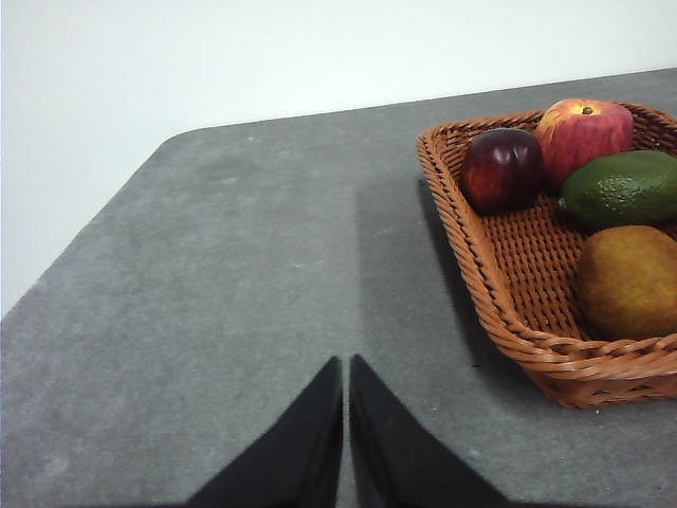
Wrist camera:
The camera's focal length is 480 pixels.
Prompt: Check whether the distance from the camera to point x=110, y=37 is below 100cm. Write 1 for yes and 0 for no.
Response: 1

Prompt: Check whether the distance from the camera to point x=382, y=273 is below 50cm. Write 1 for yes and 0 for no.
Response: 1

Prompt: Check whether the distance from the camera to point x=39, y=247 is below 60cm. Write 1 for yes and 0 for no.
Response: 0

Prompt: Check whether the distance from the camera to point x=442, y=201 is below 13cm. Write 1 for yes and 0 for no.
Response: 0

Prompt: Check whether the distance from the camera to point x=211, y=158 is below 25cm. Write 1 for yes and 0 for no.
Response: 0

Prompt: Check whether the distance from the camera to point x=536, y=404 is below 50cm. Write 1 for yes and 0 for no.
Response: 1

